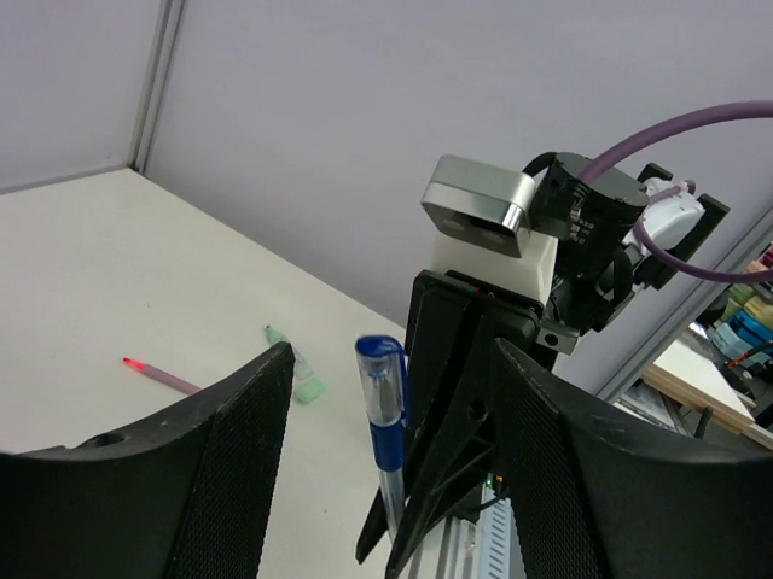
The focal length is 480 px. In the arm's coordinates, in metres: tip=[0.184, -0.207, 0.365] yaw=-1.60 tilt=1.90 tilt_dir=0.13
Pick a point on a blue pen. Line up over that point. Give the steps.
Blue pen: pixel (379, 352)
Where the gripper would land: below the image
Offset right in the image ≈ -0.007 m
Offset up in the image ≈ -0.021 m, after correcting for the viewing angle (in raw pixels, the point is above the landing spot)
Image right, in the arm's axes = (cos(yaw), sin(yaw)) = (cos(-1.60), sin(-1.60)) = (-0.029, -1.000)
Image up, in the arm's axes = (-sin(yaw), cos(yaw)) = (1.000, -0.029)
Move = offset right × image right + offset up × image up = -0.007 × (-0.029, -1.000) + (-0.021) × (1.000, -0.029) = (-0.021, 0.008) m
Target = tip + move = (0.184, -0.207) + (-0.021, 0.008) = (0.163, -0.199) m
Distance to move = √((-0.021)² + 0.008²) = 0.022 m
Already lined up (within 0.02 m)? 0.022 ≥ 0.02, so no
